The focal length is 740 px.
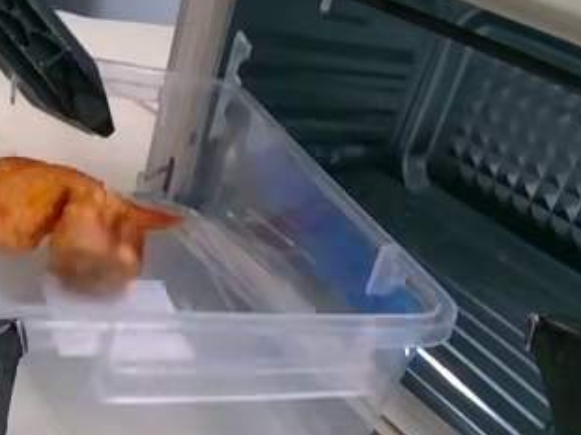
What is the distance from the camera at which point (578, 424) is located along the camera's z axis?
0.289 ft

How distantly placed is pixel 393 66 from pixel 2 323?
1.374 feet

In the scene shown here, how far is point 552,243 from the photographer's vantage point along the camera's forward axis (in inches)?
18.73

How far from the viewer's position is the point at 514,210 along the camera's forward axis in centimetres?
49.3

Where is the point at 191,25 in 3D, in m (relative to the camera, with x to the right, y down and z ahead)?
(-0.047, -0.090, 0.356)

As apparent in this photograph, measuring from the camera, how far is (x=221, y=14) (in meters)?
0.364

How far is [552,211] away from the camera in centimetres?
47.5

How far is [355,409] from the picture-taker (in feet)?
0.822

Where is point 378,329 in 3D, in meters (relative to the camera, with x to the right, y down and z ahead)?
(0.027, 0.035, 0.228)

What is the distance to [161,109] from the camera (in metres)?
0.369

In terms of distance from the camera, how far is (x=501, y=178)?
499mm

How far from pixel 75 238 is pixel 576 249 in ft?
1.036

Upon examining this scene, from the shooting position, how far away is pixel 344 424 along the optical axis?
25.3 cm

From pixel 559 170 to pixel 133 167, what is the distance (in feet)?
0.864

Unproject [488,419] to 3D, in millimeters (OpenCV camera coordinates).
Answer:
(78, 79, 288)
